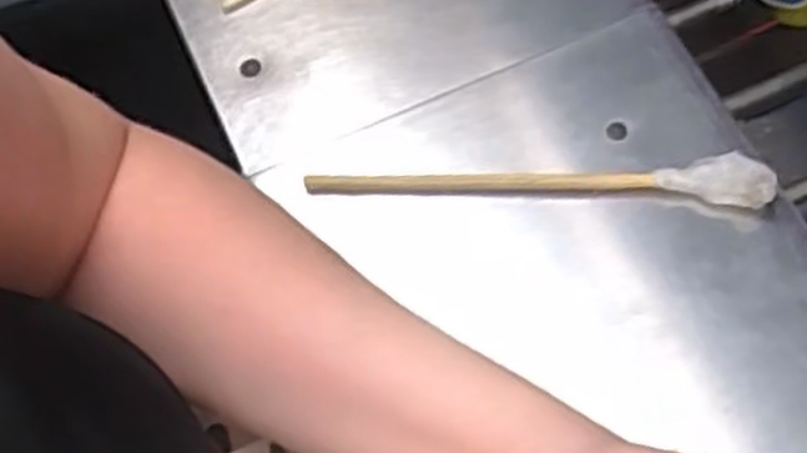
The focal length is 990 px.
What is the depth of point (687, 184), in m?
0.471
